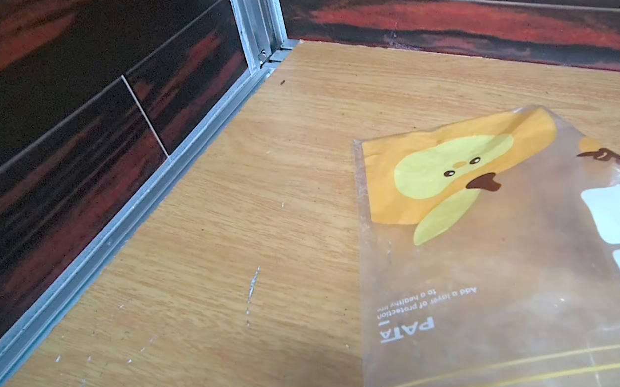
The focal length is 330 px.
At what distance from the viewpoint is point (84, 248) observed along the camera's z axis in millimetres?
288

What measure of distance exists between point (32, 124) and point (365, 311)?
0.254 metres

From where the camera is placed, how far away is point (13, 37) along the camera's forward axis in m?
0.253

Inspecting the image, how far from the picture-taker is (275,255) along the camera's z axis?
215 millimetres

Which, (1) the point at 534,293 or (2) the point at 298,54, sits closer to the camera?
(1) the point at 534,293

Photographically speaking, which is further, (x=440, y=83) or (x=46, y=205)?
(x=440, y=83)

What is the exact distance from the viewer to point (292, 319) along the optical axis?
0.599ft

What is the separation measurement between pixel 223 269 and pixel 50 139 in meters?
0.161

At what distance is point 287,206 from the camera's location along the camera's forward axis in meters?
0.243

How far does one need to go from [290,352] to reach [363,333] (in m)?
0.039

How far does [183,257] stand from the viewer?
0.763 feet

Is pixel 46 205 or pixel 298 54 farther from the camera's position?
pixel 298 54

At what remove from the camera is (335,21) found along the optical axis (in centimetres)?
39.5

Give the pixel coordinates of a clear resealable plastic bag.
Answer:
(499,294)

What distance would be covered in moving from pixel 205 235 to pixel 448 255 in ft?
0.530

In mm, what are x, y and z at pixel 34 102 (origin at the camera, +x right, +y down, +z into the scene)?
(-180, -55, 267)

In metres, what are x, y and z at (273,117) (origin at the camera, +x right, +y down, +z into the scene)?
(-0.030, -0.065, 0.333)

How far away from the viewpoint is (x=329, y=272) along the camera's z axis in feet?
0.650
